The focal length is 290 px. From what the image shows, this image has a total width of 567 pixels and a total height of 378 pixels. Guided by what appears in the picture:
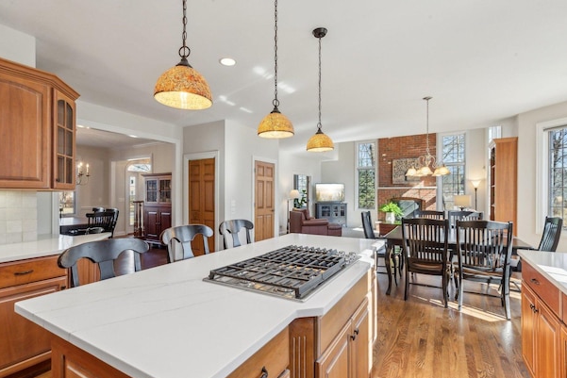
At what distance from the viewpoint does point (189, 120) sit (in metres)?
5.02

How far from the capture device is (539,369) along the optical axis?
1.69 meters

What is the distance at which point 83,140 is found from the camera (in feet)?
22.6

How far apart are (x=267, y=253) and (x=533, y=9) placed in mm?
2727

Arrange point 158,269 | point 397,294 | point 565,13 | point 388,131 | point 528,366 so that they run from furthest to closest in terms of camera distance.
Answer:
point 388,131, point 397,294, point 565,13, point 528,366, point 158,269

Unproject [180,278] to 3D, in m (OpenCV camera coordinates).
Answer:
(-0.50, 0.44, 1.38)

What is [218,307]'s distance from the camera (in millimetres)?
1017

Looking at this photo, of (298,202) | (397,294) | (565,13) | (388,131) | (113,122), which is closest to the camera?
(565,13)

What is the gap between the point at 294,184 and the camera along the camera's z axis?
10062 millimetres

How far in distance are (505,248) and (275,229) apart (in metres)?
4.12

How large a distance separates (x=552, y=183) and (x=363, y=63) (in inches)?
161

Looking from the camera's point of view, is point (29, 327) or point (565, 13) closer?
point (29, 327)

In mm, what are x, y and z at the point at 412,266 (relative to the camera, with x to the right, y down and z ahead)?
(1545, 929, 3441)

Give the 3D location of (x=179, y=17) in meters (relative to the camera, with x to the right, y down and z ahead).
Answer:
(-0.81, -1.33, 2.23)

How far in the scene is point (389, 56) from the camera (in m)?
2.92

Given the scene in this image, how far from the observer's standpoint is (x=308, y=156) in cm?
1053

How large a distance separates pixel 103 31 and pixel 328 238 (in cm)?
262

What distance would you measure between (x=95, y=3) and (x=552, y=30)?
12.1 feet

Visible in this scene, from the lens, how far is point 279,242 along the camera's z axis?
2.38 m

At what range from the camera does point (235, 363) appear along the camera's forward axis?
0.69m

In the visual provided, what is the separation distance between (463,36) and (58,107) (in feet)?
11.8

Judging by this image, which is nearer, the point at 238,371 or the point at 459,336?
the point at 238,371

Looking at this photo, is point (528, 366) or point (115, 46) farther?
point (115, 46)
